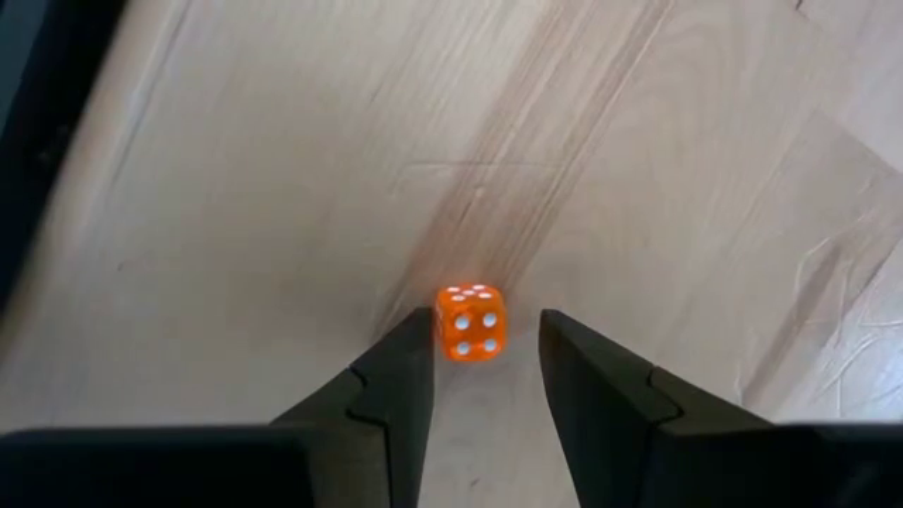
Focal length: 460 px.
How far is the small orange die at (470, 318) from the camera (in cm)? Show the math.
True span ≈ 1.6 cm
Endpoints: (470, 285), (470, 360)
Span in the image = 360 − 285 = 75 px
Depth = focal length × true span / span in the image = 460 × 1.6 / 75 = 9.8 cm
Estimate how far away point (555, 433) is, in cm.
12.1
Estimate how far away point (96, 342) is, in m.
0.095
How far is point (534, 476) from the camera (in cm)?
12.4
